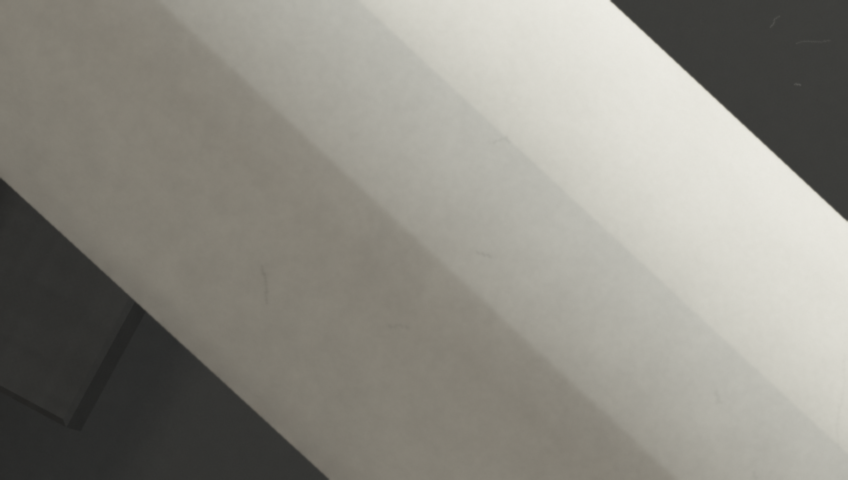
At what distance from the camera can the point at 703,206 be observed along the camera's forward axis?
30.0 centimetres

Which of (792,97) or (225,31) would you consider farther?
(792,97)

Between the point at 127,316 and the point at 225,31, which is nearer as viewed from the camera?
the point at 225,31

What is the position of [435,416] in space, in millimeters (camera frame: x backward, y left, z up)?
(-297, -1, -23)

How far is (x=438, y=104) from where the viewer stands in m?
0.292

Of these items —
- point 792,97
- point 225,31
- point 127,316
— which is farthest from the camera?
point 792,97

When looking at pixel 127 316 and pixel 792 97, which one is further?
pixel 792 97

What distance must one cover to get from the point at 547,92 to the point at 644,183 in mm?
17

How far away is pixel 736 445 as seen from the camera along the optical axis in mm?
293

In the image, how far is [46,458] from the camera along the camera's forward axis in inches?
56.07

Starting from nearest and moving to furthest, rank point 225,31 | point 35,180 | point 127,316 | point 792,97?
point 225,31 → point 35,180 → point 127,316 → point 792,97

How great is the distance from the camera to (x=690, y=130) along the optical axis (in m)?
0.306

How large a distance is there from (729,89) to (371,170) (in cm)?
116.8

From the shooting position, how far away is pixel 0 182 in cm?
78.6

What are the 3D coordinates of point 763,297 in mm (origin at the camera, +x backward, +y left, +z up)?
(-298, -44, -7)

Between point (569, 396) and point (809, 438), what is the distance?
31 mm

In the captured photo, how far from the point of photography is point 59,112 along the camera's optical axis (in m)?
0.299

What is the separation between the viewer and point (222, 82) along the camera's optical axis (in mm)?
291

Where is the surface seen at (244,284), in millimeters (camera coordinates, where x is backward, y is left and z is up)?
(-300, 23, -6)

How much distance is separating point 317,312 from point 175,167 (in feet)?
0.085

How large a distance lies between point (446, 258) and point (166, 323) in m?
0.050

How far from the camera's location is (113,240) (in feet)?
1.010

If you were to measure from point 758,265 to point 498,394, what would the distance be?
0.124 feet
